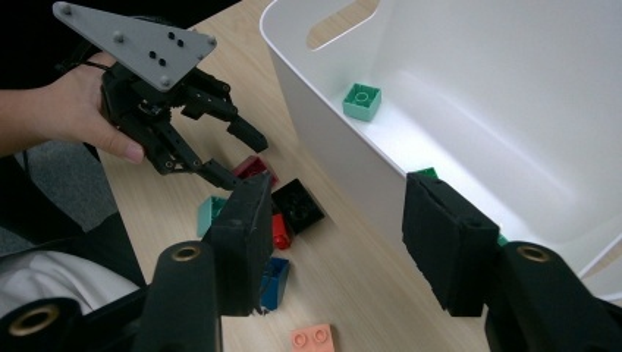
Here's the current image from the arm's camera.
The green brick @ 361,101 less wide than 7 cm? yep
